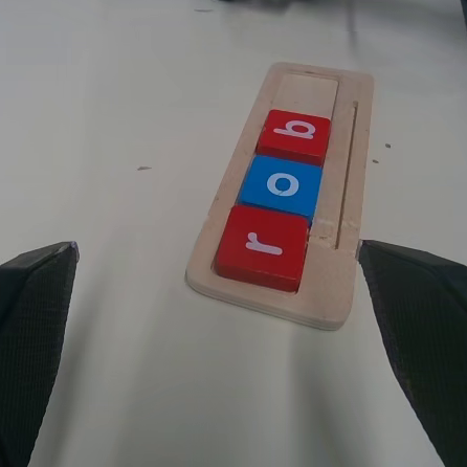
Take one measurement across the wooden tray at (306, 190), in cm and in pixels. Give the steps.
True size ≈ 6.5 cm
Endpoints: (227, 168), (362, 207)
Apparent size = √((362 - 227)² + (207 - 168)²) = 141 px
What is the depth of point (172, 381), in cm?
14.2
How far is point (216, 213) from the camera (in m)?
0.19
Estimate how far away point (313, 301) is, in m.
0.15
